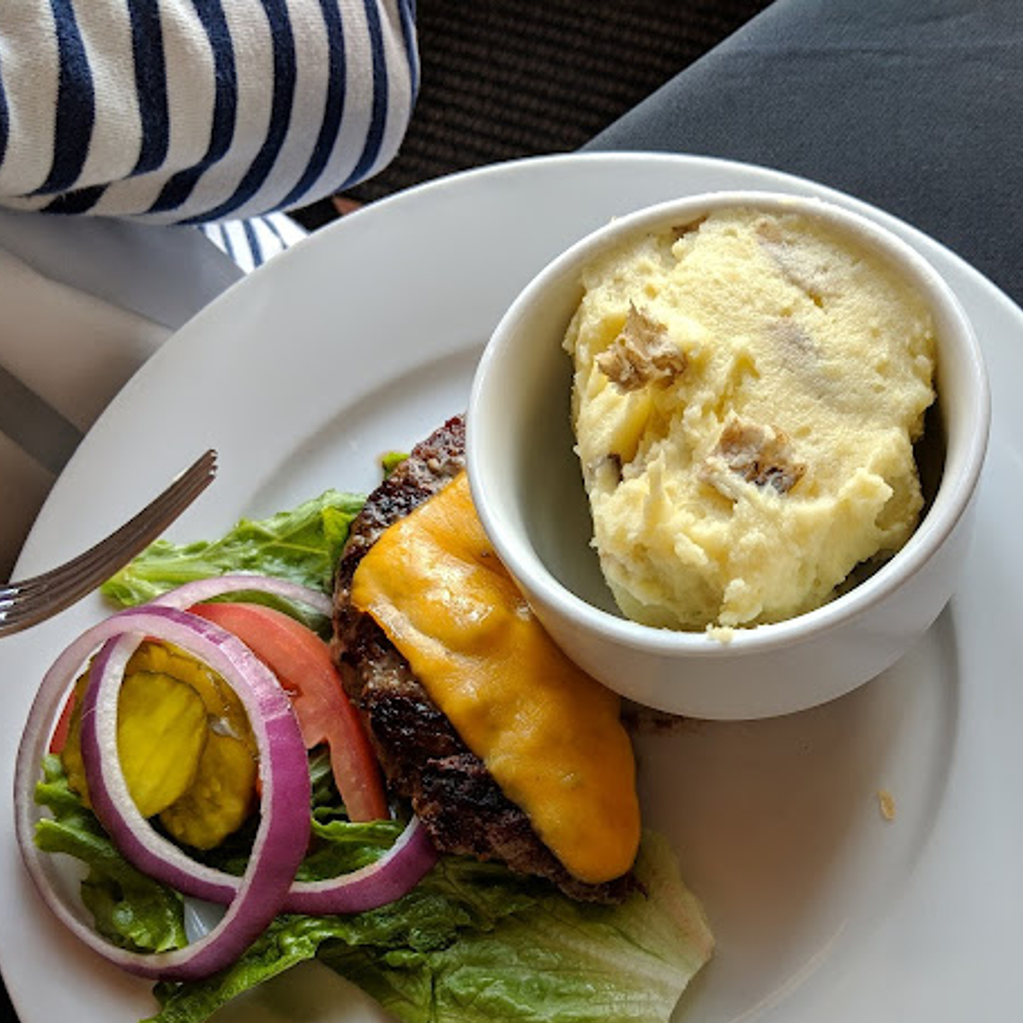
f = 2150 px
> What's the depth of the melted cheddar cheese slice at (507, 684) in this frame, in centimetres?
47.0
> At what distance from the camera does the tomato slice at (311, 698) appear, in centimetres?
49.8
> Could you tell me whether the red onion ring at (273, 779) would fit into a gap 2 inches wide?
Nope
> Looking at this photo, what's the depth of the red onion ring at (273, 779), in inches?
19.1
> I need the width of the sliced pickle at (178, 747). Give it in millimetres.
42
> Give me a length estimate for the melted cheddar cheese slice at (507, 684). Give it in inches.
3.6
